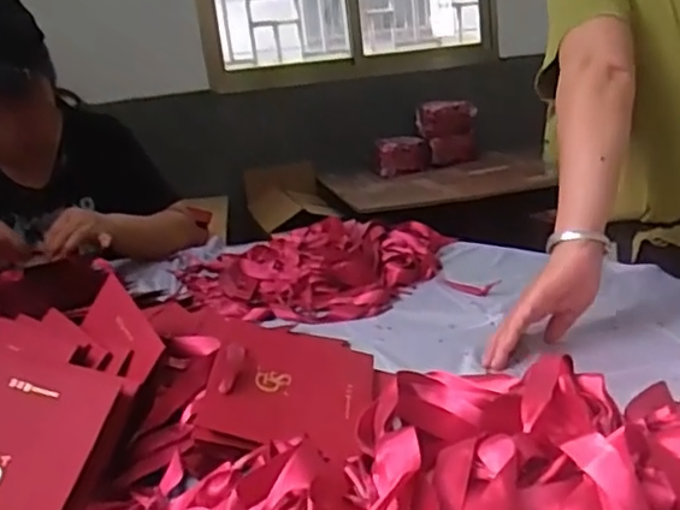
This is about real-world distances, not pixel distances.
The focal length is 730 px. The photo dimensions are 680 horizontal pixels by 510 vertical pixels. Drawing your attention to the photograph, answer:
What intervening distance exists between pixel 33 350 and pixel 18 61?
2.401 ft

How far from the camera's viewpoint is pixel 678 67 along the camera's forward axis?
904 millimetres

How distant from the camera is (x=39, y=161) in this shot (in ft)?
4.27

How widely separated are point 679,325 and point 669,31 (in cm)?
38.0

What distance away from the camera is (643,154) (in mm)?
924

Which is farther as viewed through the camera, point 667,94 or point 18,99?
point 18,99

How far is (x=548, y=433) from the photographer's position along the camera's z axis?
1.511 feet

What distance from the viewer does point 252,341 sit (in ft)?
2.17

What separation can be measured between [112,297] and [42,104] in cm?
71.0

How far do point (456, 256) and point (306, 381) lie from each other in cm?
52.6

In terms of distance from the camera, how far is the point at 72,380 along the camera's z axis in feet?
1.99

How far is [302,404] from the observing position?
2.020ft

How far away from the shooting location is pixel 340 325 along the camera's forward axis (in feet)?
2.92

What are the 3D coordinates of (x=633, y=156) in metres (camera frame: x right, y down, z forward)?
(0.379, -0.126, 0.926)

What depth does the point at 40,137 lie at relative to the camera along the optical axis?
1.28m

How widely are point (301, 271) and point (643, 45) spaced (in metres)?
0.53

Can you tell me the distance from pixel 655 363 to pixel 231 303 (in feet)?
1.71

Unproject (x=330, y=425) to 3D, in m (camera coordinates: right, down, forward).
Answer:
(-0.008, 0.139, 0.598)

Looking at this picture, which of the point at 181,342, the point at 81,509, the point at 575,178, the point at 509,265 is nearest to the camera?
the point at 81,509

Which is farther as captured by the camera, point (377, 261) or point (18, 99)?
point (18, 99)

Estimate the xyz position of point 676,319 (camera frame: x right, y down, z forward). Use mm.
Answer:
(377, 72, 800)

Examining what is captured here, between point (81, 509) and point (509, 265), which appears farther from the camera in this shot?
point (509, 265)

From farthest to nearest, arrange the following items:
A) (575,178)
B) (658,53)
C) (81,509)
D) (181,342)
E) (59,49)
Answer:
(59,49) > (658,53) > (575,178) > (181,342) > (81,509)
